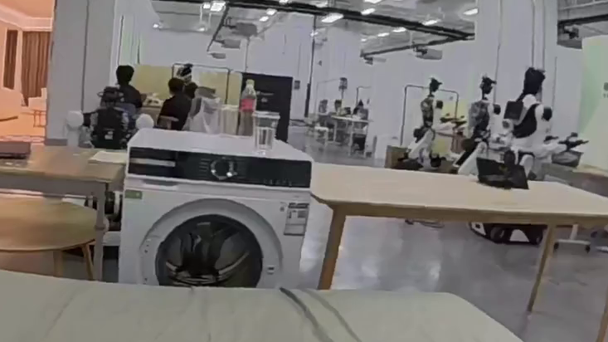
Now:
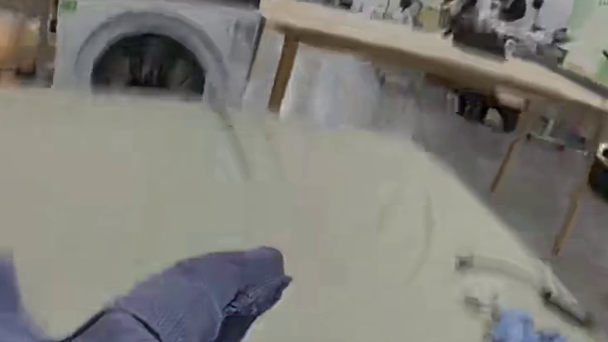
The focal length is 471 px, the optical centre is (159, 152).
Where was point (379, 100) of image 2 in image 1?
[407, 235]
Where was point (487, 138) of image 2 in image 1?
[515, 255]
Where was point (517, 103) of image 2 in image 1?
[541, 223]
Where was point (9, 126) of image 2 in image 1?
[115, 333]
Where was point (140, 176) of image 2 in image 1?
out of view
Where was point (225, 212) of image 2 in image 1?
out of view
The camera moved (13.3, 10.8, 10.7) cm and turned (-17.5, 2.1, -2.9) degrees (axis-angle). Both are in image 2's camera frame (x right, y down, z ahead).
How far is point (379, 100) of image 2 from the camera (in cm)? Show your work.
Match in image 1: (407, 235)
Lens distortion: too large to triangulate
Depth by eye ≈ 375.5 cm
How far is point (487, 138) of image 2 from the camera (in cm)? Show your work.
Match in image 1: (515, 255)
Lens distortion: too large to triangulate
Depth by eye ≈ 323.6 cm
